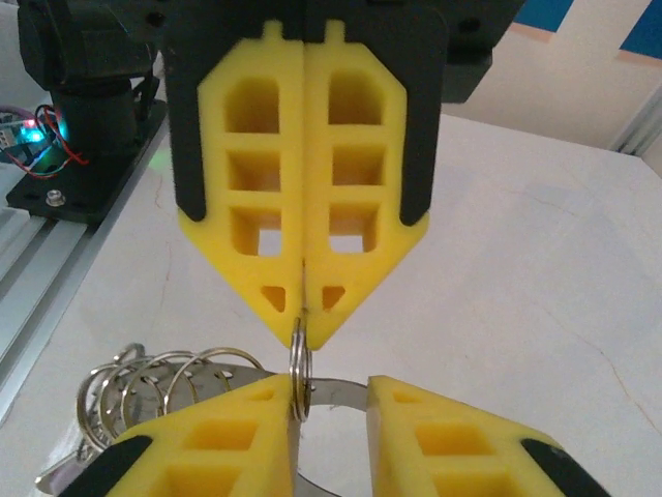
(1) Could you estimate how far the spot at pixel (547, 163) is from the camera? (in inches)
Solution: 22.5 in
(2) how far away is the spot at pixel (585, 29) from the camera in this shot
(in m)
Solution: 0.593 m
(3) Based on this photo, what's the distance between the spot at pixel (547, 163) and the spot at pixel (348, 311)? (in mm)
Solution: 590 mm
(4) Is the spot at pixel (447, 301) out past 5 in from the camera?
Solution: yes
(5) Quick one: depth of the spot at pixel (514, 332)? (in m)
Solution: 0.330 m
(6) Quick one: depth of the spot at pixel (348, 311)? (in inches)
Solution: 3.4 in
